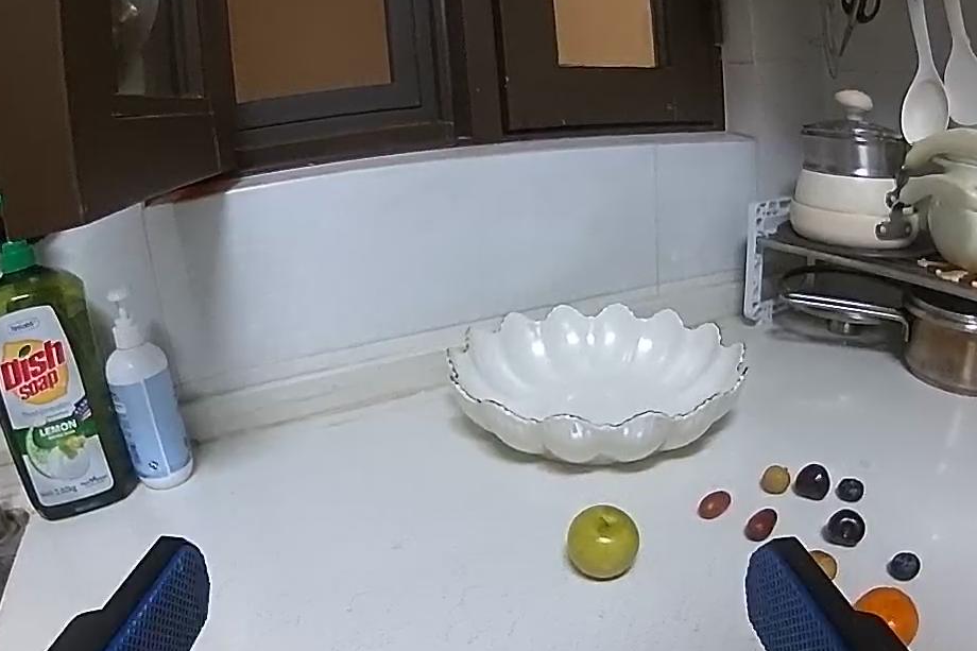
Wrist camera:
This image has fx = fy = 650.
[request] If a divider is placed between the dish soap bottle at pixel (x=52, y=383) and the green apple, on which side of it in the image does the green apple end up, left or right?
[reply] Right
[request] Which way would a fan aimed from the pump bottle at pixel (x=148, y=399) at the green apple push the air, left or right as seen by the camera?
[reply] Right
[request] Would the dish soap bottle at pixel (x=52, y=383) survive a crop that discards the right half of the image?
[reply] Yes
